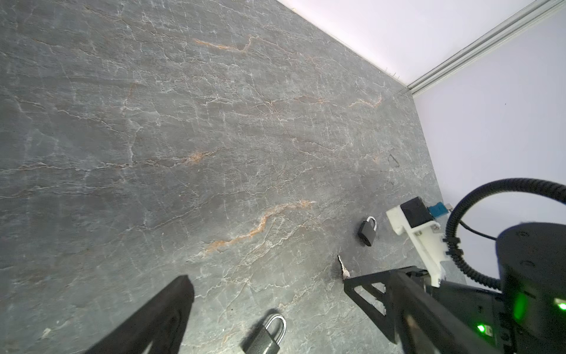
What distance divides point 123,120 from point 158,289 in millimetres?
166

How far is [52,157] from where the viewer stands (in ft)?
0.58

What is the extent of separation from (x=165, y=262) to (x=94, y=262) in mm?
53

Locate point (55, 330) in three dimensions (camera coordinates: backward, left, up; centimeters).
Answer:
(-15.0, 17.5, -11.0)

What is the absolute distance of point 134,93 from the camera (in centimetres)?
22.5

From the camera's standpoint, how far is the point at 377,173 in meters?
0.44

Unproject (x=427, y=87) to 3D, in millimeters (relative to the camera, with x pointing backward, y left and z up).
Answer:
(-694, -491, 284)

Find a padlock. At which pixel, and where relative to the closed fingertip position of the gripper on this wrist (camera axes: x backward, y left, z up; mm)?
(266,335), offset (-123, 21, -114)

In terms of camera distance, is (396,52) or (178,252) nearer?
(178,252)

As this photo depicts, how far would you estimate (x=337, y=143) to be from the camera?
1.302ft

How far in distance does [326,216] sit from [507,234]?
0.20 meters

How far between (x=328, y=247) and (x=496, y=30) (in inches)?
29.97

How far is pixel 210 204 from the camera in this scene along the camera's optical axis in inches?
9.24

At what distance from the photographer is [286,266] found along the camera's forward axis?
265 millimetres

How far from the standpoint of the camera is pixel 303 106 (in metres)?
0.37

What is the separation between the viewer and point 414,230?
0.770 feet

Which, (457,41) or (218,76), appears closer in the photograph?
(218,76)

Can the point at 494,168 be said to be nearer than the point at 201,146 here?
No
